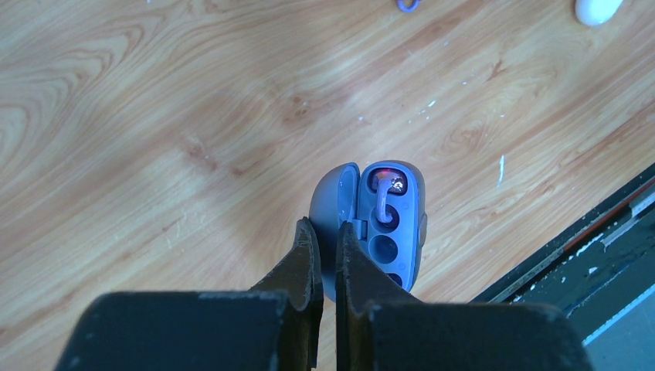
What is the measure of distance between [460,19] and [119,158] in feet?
1.026

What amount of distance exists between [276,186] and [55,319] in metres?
0.209

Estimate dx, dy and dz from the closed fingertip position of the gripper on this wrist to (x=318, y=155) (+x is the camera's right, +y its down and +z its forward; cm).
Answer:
(-1.2, -4.6, 14.5)

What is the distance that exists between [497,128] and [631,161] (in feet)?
0.622

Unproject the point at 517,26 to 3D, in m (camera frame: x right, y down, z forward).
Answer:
(0.176, -0.154, 0.315)

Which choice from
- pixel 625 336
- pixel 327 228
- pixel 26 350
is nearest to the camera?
pixel 327 228

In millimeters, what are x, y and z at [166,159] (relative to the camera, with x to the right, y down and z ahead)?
(-134, -23, 266)

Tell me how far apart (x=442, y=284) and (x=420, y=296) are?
2.8cm

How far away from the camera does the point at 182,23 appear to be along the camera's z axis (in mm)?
249

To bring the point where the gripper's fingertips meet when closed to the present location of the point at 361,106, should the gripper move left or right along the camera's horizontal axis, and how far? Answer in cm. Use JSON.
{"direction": "right", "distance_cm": 2.6}

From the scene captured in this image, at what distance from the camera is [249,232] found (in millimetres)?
294

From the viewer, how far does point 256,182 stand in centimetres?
28.6

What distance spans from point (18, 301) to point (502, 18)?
1.569 feet

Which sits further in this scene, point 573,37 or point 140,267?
point 573,37

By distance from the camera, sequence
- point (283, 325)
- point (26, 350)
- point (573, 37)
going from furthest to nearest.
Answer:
point (573, 37) > point (26, 350) > point (283, 325)

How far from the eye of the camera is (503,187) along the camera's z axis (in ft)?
1.139

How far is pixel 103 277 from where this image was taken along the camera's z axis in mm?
272

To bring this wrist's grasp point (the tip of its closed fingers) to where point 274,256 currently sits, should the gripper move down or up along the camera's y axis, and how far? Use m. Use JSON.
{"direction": "down", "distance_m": 0.044}

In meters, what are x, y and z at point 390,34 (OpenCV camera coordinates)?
(0.049, -0.133, 0.288)

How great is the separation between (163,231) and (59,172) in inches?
3.36

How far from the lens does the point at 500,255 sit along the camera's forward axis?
0.365 meters

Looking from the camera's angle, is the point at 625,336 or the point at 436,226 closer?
the point at 436,226

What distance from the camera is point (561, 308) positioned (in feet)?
1.320

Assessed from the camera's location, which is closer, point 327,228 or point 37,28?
point 327,228

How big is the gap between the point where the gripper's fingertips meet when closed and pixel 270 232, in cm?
16.0

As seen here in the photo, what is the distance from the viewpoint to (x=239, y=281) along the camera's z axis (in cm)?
30.1

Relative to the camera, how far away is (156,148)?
26.3 cm
